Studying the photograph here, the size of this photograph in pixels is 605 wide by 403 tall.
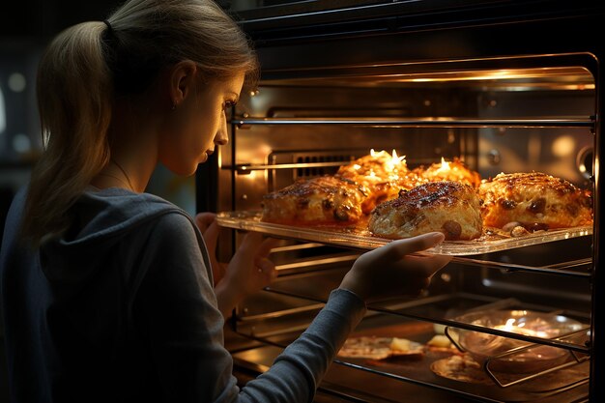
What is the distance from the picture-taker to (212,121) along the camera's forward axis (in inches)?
49.0

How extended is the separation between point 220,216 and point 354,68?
45 cm

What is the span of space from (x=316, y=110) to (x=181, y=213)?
2.86ft

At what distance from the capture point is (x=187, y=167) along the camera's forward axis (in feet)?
4.09

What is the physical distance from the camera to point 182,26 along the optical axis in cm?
118

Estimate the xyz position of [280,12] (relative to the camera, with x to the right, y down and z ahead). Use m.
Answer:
(-0.04, -0.36, 1.54)

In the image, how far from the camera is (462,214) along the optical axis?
1.47 metres

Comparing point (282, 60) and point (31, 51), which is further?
point (31, 51)

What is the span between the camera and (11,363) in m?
1.26

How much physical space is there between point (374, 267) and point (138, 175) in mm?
385

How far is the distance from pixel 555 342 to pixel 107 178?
71 cm

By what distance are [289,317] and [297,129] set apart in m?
0.46

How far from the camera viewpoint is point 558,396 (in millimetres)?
1453

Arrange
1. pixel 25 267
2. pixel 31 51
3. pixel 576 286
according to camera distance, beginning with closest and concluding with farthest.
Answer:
pixel 25 267, pixel 576 286, pixel 31 51

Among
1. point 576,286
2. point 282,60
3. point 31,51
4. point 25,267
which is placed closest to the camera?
point 25,267

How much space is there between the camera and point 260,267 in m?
1.74

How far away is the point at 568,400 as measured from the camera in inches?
55.9

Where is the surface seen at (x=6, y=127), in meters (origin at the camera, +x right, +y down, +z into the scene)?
(-1.02, -0.26, 2.77)

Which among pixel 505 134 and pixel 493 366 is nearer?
pixel 493 366

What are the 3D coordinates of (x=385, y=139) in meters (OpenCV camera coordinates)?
(0.21, -0.16, 2.08)

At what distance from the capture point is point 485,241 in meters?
1.44

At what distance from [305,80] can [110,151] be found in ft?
1.88

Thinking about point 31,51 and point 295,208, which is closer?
point 295,208
